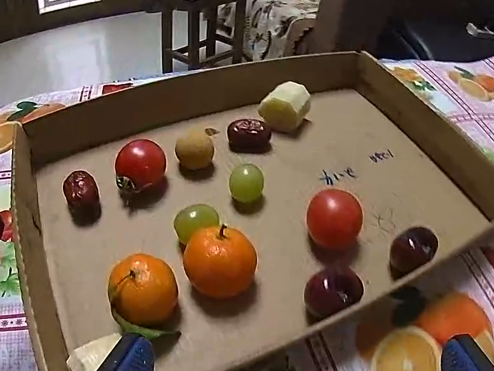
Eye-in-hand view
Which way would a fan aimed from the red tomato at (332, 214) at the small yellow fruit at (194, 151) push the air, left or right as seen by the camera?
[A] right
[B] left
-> B
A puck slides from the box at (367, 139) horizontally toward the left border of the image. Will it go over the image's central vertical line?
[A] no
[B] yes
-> B
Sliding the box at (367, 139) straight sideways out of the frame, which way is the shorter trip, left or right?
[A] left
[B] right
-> B
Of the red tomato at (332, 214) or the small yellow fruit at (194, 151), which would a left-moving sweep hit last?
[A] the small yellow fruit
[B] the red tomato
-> A
